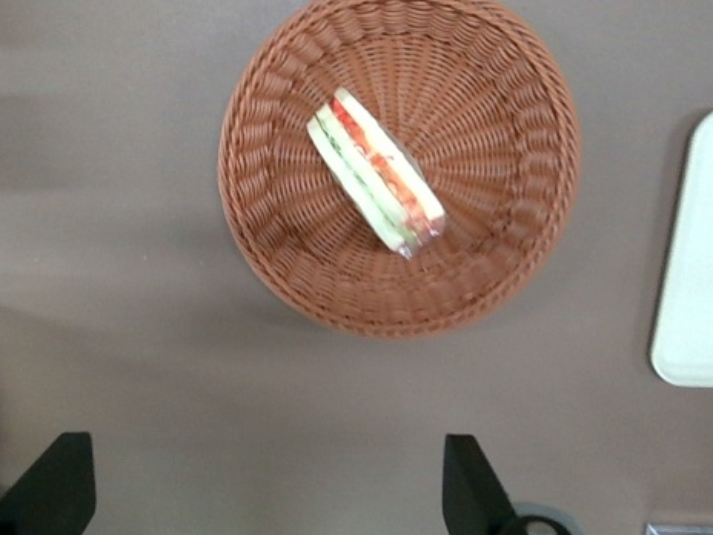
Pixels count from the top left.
The camera is separated from the surface at (392, 348) by 59 centimetres.
A string stretched from the surface at (403, 179) to the surface at (527, 438) would measure 34 centimetres.
From the camera's viewpoint, the farther of the surface at (40, 202) and the surface at (403, 179) is the surface at (40, 202).
The estimated distance from the surface at (501, 283) to the surface at (392, 348) is 13 centimetres.
